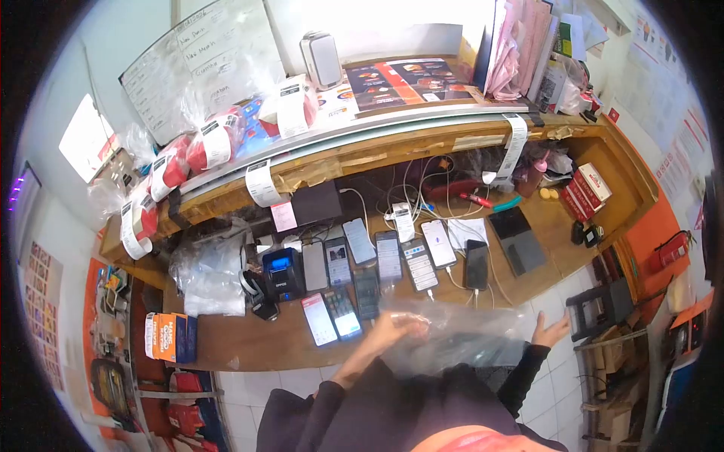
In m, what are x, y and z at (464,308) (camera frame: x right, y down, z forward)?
(0.287, 0.243, 0.622)

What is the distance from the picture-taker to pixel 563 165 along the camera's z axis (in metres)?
0.67

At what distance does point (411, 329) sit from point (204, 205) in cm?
49.8

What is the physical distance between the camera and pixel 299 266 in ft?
2.36

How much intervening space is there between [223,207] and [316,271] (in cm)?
37.7

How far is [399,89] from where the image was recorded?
1.713 ft

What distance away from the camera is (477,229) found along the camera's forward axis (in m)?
0.75

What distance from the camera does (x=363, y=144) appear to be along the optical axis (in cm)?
43.5

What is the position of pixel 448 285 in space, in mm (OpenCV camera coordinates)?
(243, 180, 665)

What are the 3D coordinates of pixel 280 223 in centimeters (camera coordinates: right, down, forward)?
(-30.3, -1.3, 74.6)

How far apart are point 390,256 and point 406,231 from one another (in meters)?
0.10

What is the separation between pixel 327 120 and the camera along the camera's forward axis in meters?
0.47

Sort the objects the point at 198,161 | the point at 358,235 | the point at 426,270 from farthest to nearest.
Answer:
the point at 358,235
the point at 426,270
the point at 198,161

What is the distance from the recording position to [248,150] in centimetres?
46.6

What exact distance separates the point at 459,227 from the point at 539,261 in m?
0.34

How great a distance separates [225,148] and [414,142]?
388mm

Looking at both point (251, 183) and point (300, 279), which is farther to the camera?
point (300, 279)

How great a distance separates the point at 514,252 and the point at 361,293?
0.55 m

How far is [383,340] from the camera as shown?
362 mm

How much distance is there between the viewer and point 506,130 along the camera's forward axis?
0.45 meters

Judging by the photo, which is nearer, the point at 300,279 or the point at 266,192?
the point at 266,192

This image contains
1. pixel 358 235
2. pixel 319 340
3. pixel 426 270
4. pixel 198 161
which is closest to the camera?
pixel 198 161

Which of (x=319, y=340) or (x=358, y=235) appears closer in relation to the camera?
(x=319, y=340)
